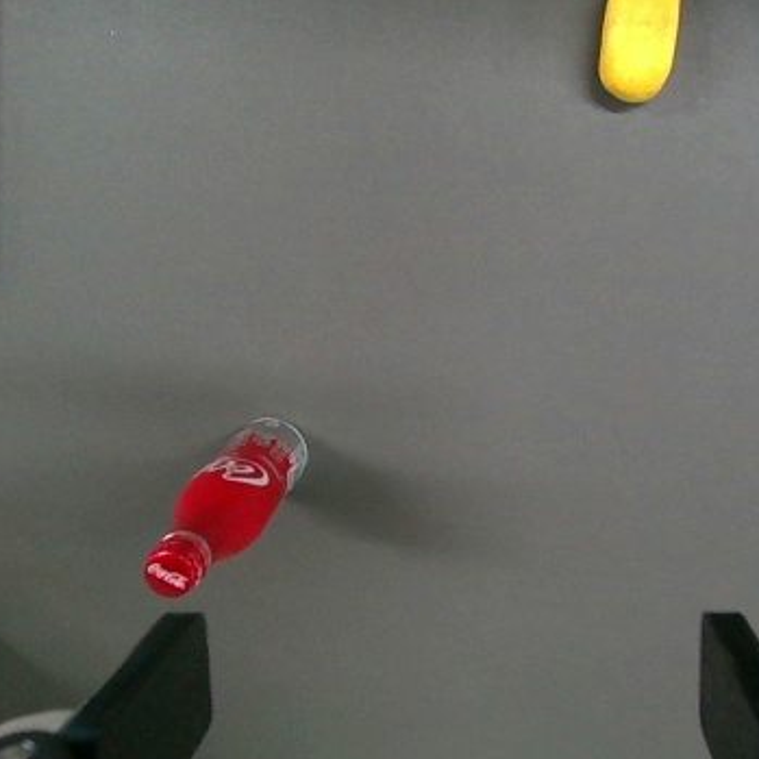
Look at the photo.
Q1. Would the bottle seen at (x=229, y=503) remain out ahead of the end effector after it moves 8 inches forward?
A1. Yes

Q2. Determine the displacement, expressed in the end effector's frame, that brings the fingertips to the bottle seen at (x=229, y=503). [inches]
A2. It's 5.7 inches to the left, 3.1 inches down and 12.3 inches forward in the gripper's frame.

